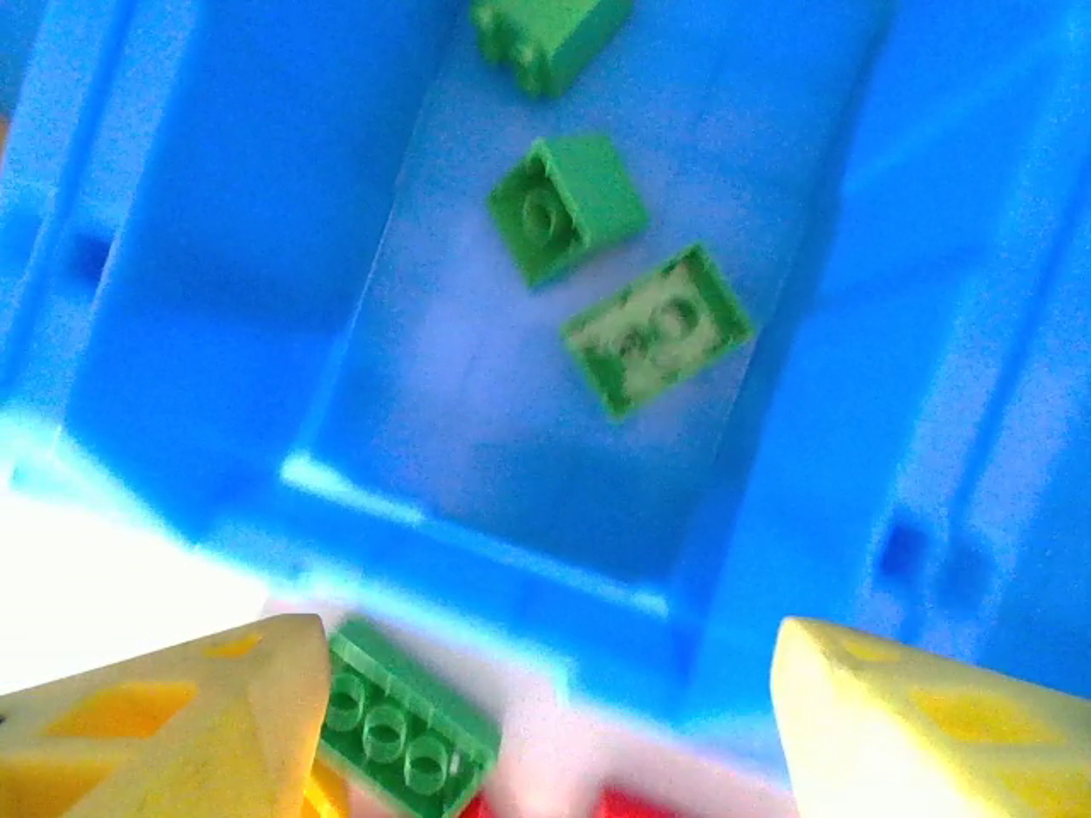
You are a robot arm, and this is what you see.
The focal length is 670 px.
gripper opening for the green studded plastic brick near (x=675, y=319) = 1.2 inches
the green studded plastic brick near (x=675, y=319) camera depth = 7.5 inches
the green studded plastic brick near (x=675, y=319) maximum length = 1.8 inches
